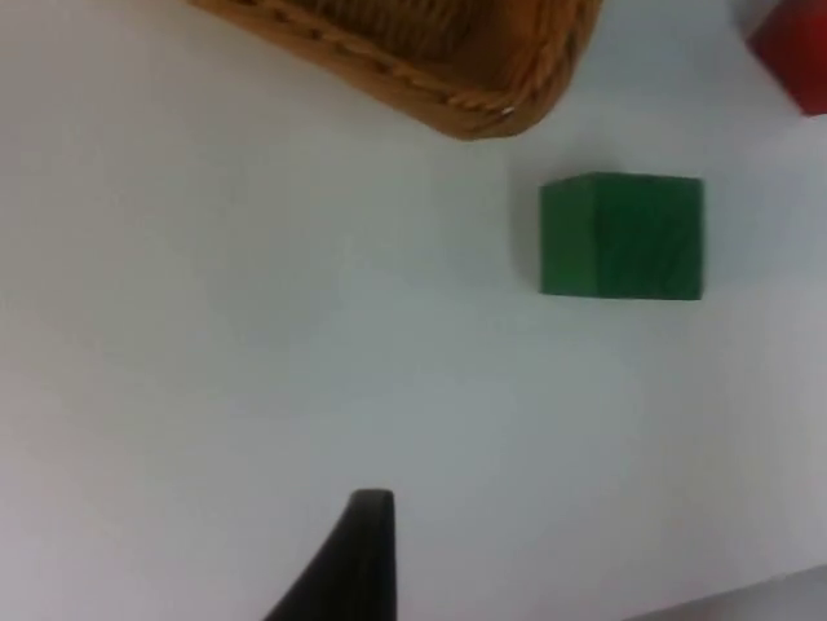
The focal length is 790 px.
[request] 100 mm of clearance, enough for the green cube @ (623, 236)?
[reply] yes
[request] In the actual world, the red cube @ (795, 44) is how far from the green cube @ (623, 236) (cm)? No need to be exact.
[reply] 13
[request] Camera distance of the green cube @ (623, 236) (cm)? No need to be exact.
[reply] 31
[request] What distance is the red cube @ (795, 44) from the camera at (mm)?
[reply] 350
